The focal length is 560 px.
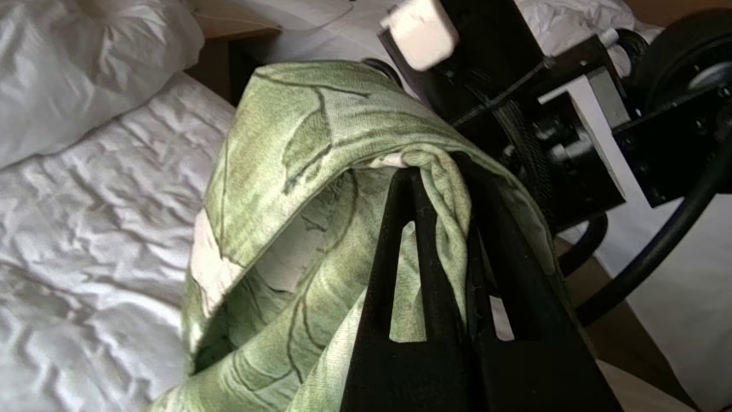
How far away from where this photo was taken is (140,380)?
579 millimetres

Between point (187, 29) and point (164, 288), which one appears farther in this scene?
point (187, 29)

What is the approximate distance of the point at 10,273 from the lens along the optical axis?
68.4 centimetres

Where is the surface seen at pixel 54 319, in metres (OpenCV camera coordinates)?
(-0.353, 0.129, 0.633)

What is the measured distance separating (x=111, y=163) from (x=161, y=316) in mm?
357

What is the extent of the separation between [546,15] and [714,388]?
36.83 inches

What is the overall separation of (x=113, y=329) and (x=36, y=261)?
0.553 feet

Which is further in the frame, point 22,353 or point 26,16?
point 26,16

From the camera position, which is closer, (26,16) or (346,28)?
(26,16)

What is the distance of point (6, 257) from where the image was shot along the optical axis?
2.329ft

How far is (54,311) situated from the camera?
643 mm

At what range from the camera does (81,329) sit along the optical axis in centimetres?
62.6

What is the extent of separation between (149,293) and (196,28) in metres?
0.860

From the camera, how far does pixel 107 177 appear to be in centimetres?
86.4

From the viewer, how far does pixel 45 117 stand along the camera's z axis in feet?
2.845

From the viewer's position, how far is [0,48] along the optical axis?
82.5 centimetres

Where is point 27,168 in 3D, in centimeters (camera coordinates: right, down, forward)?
(-52.5, -5.8, 86.6)

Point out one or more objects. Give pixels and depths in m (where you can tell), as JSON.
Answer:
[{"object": "bed", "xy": [14, 243], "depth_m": 0.730}, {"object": "shirt", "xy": [287, 226]}]
